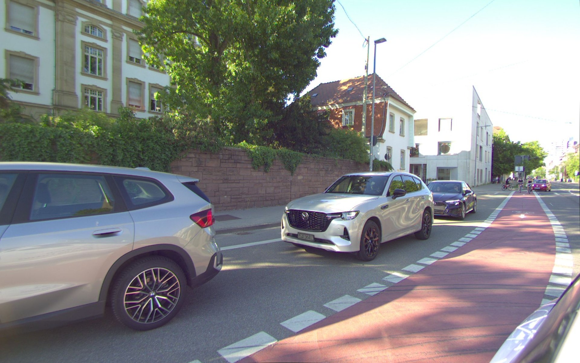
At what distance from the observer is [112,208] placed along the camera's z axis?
291 cm

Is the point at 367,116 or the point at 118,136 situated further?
the point at 367,116

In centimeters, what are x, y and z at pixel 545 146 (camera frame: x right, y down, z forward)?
(6607, -782, 7645)

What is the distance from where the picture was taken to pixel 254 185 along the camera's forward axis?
499 inches

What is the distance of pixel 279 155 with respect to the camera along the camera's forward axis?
13.9m

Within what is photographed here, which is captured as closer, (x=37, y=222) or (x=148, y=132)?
(x=37, y=222)

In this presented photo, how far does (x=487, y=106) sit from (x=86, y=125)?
5998 cm

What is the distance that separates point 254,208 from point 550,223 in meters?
10.2

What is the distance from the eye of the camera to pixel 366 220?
5.35m

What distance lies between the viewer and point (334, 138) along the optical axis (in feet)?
66.0

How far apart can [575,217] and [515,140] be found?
217 feet

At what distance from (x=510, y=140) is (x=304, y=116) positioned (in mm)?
66503

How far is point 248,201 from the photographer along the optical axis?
41.0 ft

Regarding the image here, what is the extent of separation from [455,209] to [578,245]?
13.1 feet

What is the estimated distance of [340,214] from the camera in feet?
17.4

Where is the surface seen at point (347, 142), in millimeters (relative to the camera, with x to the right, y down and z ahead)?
(4063, -2278, 19885)

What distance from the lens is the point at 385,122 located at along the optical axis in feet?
83.5

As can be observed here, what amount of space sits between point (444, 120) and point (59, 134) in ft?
152

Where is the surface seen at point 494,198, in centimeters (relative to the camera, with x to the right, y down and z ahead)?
(1377, 133, 1983)

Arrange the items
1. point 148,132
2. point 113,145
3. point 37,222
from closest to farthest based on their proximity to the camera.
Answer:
point 37,222 → point 113,145 → point 148,132

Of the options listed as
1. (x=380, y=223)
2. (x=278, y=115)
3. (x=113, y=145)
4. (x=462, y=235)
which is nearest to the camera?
(x=380, y=223)

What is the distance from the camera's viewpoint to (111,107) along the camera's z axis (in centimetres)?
2799

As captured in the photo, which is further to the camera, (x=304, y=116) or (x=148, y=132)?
(x=304, y=116)
